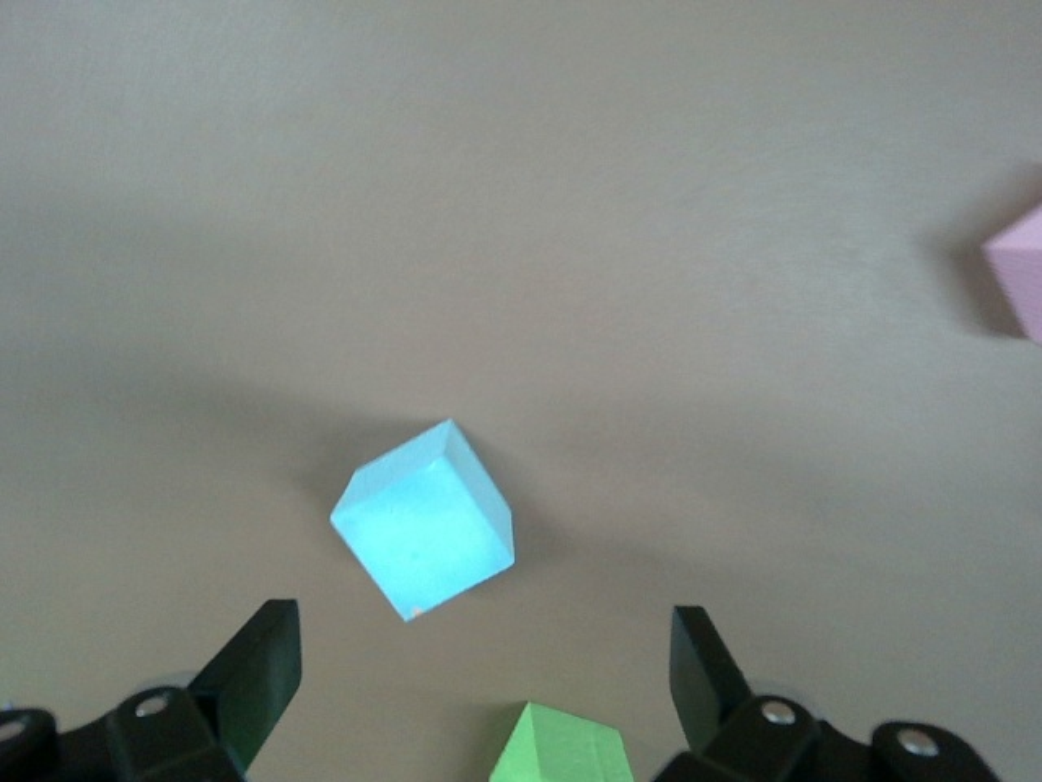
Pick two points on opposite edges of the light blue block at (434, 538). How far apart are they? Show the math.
Physical size ≈ 7.6 cm
Endpoints: (383, 457), (467, 589)
Size in pixels = √((467 − 383)² + (589 − 457)²) = 156 px
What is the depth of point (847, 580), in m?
0.36
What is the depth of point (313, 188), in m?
0.29
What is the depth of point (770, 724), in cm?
10.2
